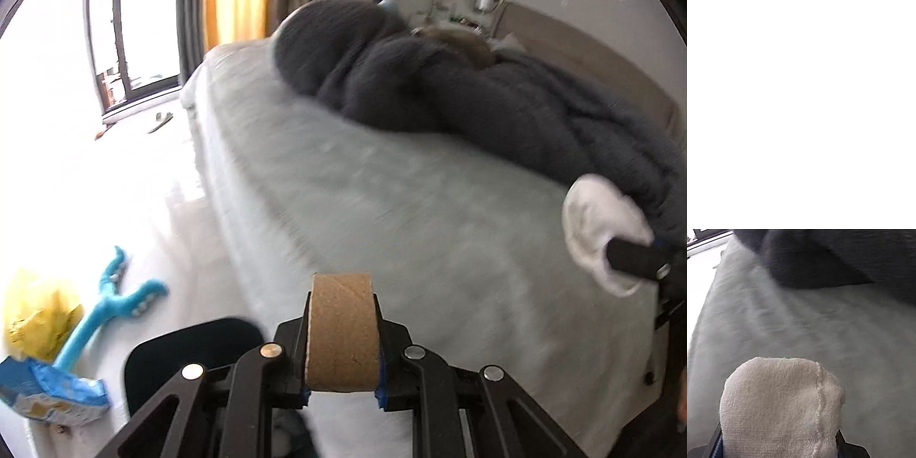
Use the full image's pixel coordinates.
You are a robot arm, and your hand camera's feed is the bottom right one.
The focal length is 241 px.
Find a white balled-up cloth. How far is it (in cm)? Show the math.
Position in the image: (781, 426)
Opposite edges: (720, 425), (838, 430)
Size in the image = √((838 − 720)² + (430 − 425)²) = 118 px
Actual size ≈ 5.2 cm
Depth = focal length × actual size / size in the image = 241 × 5.2 / 118 = 10.6 cm
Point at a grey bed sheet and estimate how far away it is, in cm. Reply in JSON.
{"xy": [894, 412], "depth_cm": 18.4}
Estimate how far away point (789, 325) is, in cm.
29.2
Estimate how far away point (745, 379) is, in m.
0.110
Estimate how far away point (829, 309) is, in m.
0.303
